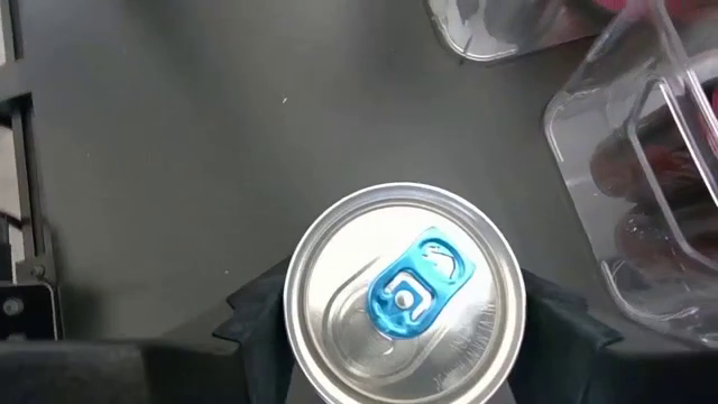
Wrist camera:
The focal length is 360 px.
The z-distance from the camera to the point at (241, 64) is 23.8 cm.
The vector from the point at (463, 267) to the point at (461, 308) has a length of 0.9 cm.
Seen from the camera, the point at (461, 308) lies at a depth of 8.0 cm.
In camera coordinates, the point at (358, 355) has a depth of 7.9 cm.
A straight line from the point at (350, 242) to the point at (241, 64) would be 19.8 cm long.
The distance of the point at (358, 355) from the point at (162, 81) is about 23.3 cm.
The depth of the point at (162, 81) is 23.7 cm.
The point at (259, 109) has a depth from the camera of 23.1 cm.
